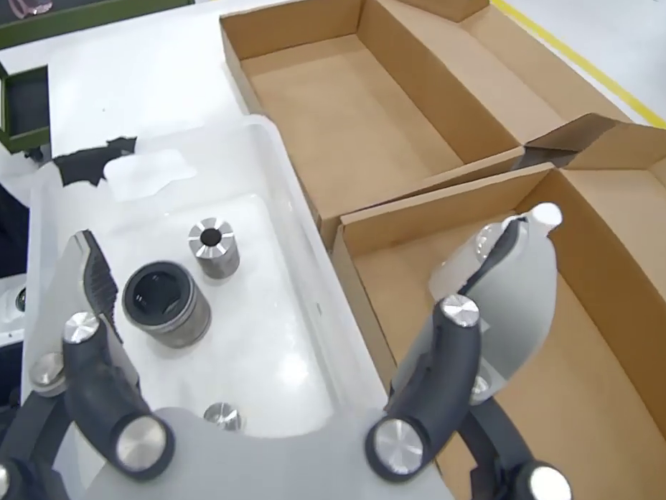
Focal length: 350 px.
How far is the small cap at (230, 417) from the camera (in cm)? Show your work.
Real span ~ 2.7 cm
Endpoints: (209, 407), (242, 424)
Span in the image = sqrt((242 - 209)**2 + (424 - 407)**2) = 37 px
Distance from the camera = focal length * real span / span in the image = 350 * 2.7 / 37 = 25.5 cm
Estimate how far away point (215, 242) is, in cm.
29.8
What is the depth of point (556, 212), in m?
0.187
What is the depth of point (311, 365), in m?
0.281
